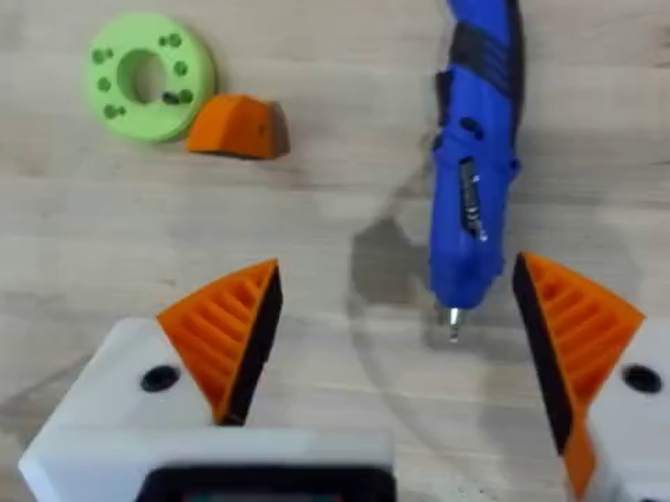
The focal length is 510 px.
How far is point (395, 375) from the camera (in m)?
0.374
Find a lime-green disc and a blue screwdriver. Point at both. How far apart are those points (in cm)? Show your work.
Lime-green disc: pixel (143, 35), depth ≈ 34.9 cm
Blue screwdriver: pixel (480, 84), depth ≈ 30.9 cm
Gap across the image ≈ 22.8 cm
Depth gap = 34.9 - 30.9 = 4.0 cm
Straight-line distance = √(gap across the image² + depth gap²) = √(22.8² + 4.0²) = 23.1 cm
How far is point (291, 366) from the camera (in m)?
0.383
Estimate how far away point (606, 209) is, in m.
0.344
